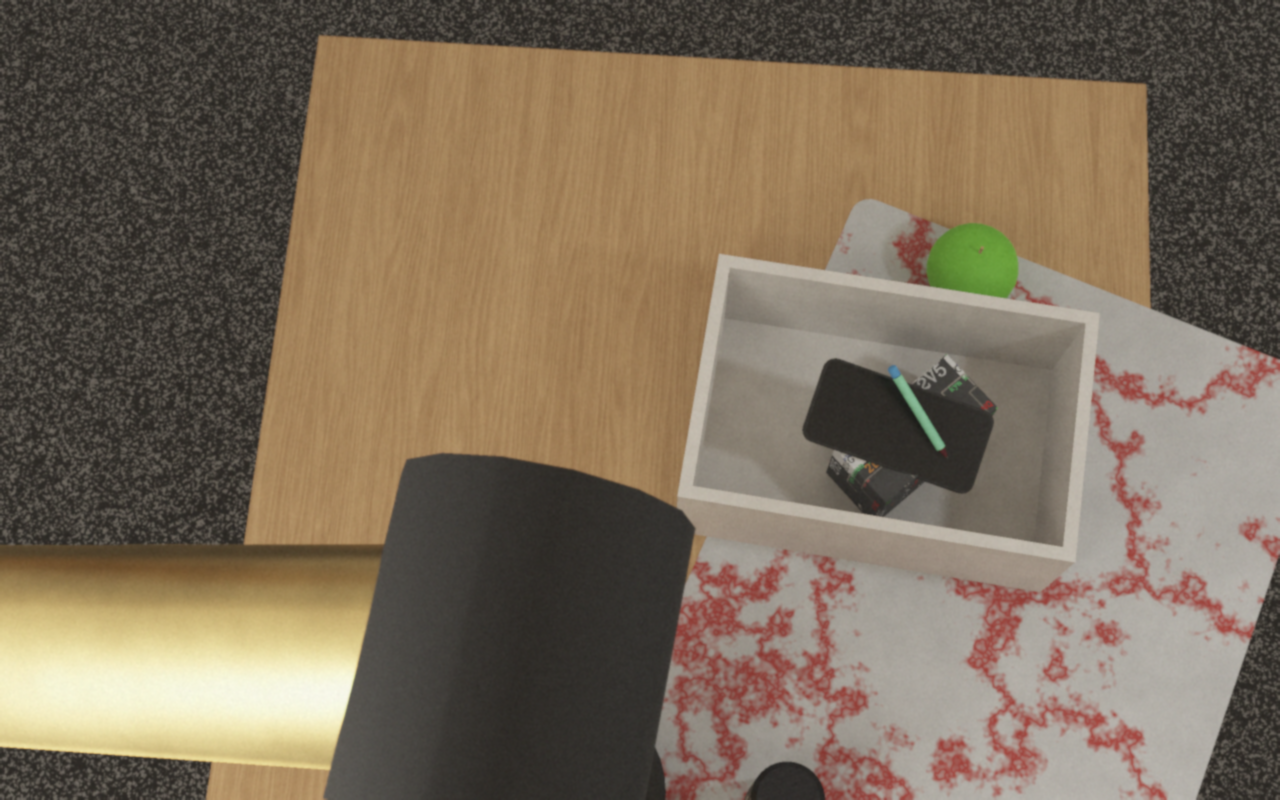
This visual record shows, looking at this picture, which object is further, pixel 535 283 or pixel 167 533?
pixel 167 533

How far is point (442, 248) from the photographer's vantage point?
4.721 ft

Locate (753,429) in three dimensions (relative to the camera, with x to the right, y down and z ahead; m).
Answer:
(0.095, 0.025, 1.382)

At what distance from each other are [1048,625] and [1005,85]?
48.6 cm

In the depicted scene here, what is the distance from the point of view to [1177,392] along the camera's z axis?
4.559 ft

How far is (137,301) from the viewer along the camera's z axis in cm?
218.9

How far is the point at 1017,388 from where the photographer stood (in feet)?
4.56

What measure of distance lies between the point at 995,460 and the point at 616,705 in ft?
2.88

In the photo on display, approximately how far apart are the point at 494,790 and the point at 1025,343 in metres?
0.92

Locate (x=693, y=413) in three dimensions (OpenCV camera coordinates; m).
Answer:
(0.041, 0.010, 1.265)

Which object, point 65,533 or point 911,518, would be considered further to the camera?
point 65,533

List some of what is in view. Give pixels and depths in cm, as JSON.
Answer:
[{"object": "pen", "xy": [917, 410], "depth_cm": 127.5}]

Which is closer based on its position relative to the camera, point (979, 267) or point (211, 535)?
point (979, 267)

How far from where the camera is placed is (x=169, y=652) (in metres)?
0.60

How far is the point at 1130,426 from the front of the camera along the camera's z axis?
1381 millimetres

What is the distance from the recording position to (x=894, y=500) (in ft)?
4.30

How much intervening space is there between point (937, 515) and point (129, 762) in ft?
3.74

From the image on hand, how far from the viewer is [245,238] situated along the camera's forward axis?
2213 mm
